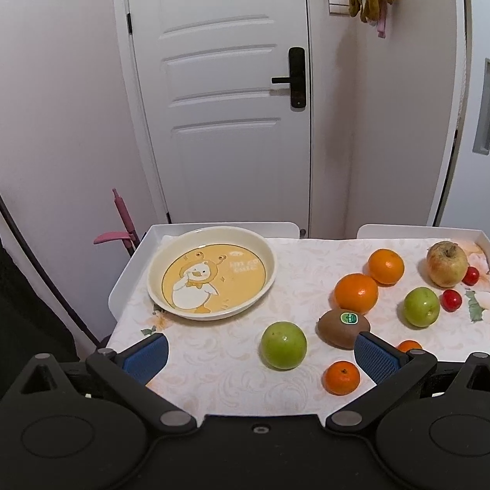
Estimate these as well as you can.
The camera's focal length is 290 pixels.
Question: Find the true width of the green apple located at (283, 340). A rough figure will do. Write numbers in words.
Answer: Five centimetres.

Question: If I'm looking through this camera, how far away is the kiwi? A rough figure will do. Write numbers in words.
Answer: Thirty-three centimetres.

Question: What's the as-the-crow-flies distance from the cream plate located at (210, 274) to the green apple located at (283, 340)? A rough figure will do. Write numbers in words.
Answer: Nineteen centimetres.

